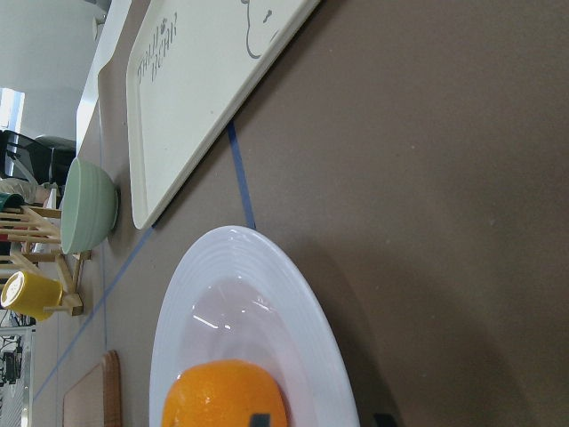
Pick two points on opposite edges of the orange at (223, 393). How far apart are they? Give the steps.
Actual size ≈ 5.8 cm
Endpoints: (168, 393), (280, 393)
Apparent size = 280 - 168 = 112 px
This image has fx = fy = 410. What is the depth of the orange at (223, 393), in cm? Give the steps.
Distance = focal length × actual size / apparent size = 410 × 5.8 / 112 = 21.2 cm
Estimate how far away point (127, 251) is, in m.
0.524
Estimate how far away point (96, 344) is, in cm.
60.6
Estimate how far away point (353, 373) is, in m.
0.198
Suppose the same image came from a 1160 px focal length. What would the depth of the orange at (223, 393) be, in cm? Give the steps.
Distance = focal length × actual size / apparent size = 1160 × 5.8 / 112 = 60.1 cm
